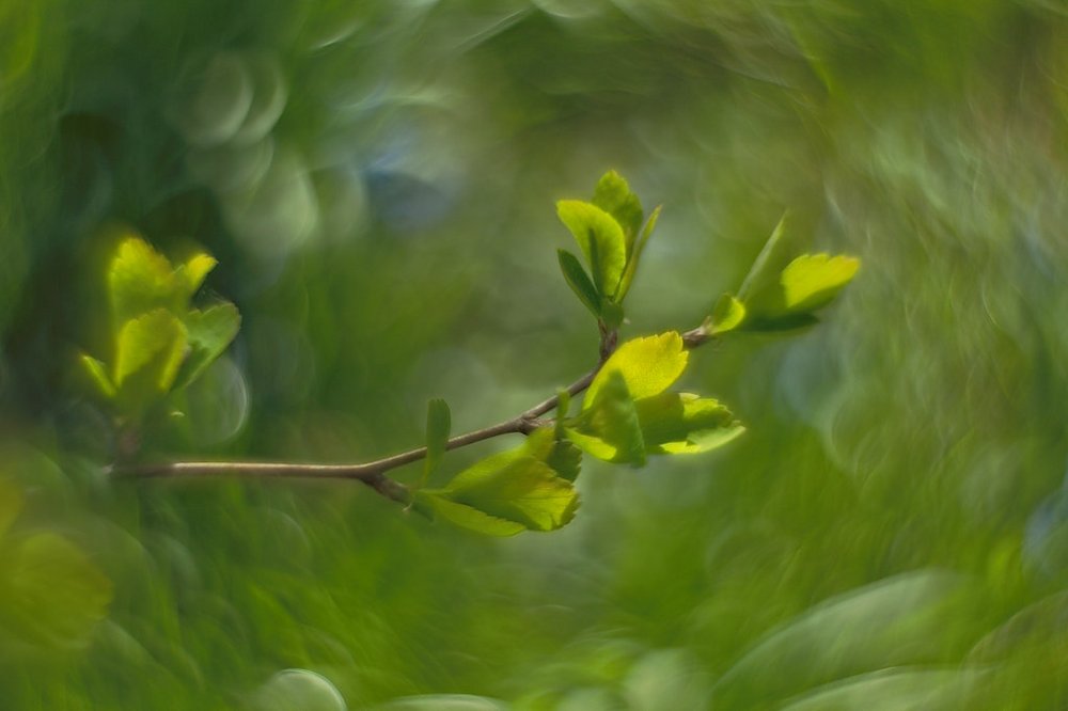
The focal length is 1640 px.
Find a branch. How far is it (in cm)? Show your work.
Position in the image: (385, 463)
Endpoints: (115, 476), (705, 340)
Apparent size = sqrt((705 - 115)**2 + (476 - 340)**2) = 605 px
Physical size ~ 8.2 cm
Distance from the camera = focal length * physical size / apparent size = 1640 * 8.2 / 605 = 22.2 cm
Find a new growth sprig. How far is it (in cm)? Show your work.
Position in the image: (551, 444)
Endpoints: (97, 391), (813, 321)
Apparent size = sqrt((813 - 97)**2 + (391 - 321)**2) = 719 px
Physical size ~ 9.6 cm
Distance from the camera = focal length * physical size / apparent size = 1640 * 9.6 / 719 = 21.9 cm
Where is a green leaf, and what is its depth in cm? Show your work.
Position in the image: (511, 491)
Endpoints: (434, 508), (577, 472)
Apparent size = sqrt((577 - 434)**2 + (508 - 472)**2) = 147 px
Physical size ~ 1.9 cm
Distance from the camera = focal length * physical size / apparent size = 1640 * 1.9 / 147 = 21.2 cm
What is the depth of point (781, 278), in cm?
22.8
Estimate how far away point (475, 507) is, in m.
0.22
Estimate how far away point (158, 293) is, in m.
0.22
